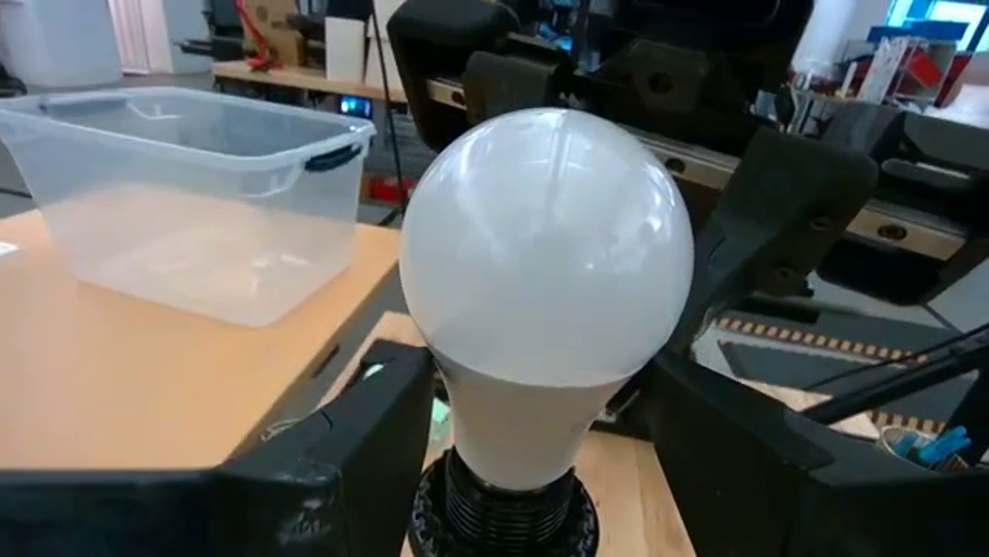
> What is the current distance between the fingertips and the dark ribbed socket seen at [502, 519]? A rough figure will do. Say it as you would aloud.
Thirty-nine millimetres.
